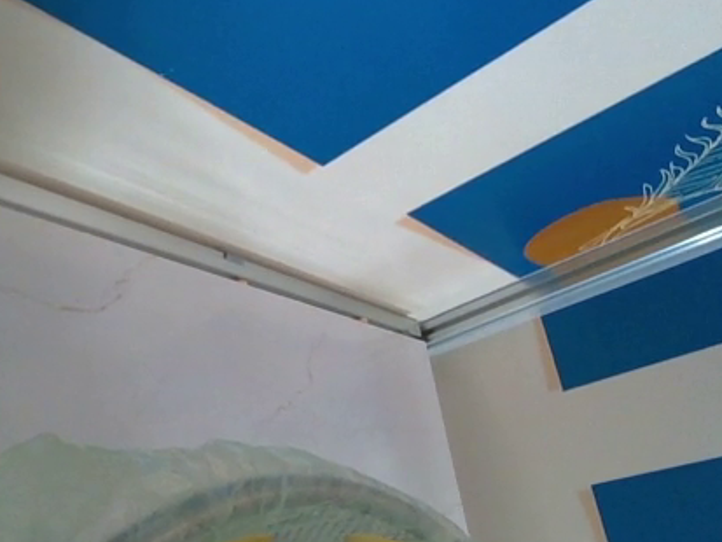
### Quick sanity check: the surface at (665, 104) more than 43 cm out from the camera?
Yes.

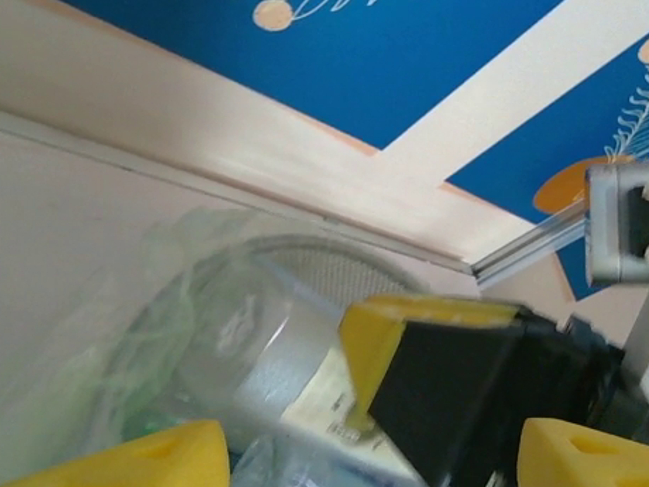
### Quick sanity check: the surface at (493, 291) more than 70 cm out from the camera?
Yes.

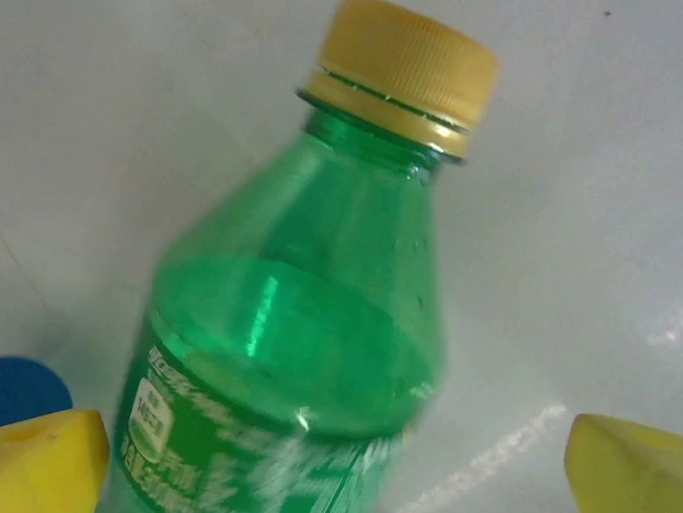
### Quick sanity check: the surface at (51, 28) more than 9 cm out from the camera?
Yes.

